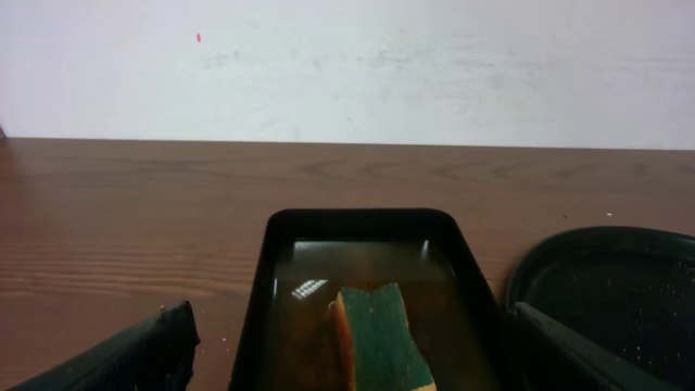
the sponge horizontal side vs hand: right
gripper advance needed to reach the sponge: 85 mm
Image-frame vertical shift to point the fingers at the sponge: down
